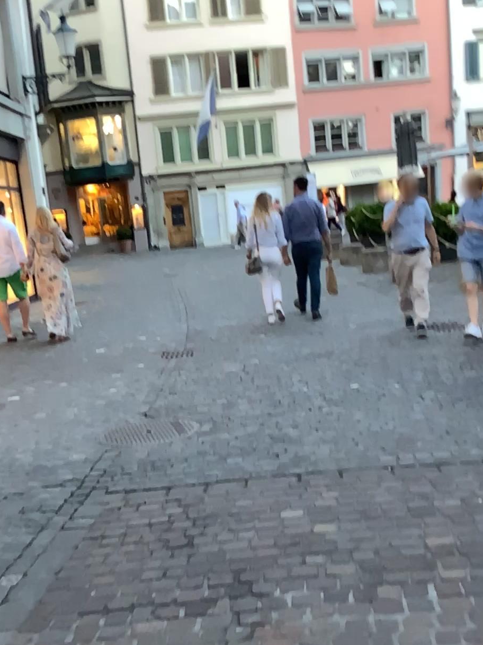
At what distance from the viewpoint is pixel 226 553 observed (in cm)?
332

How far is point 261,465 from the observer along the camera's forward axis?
4.44 meters

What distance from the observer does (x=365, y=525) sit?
3441mm

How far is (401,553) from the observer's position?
312 centimetres

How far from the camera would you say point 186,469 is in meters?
4.53

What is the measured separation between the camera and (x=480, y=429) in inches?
182

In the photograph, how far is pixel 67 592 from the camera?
313 cm

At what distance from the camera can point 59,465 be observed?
4.86 meters

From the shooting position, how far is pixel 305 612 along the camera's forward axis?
2.72 meters
